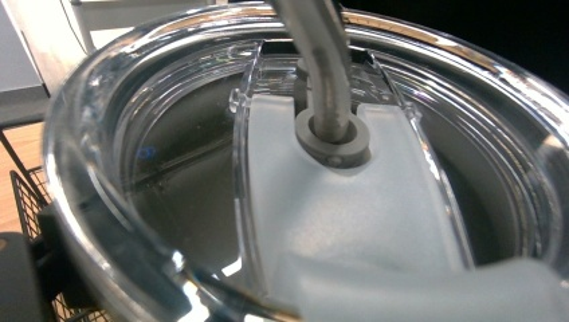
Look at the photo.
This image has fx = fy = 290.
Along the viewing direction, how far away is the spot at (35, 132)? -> Roughly 38cm from the viewpoint.
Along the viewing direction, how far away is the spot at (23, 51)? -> Roughly 135cm from the viewpoint.
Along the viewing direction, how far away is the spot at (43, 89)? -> Roughly 145cm from the viewpoint.
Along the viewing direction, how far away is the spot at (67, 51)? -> Roughly 186cm from the viewpoint.
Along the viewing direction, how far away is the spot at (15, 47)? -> Roughly 132cm from the viewpoint.
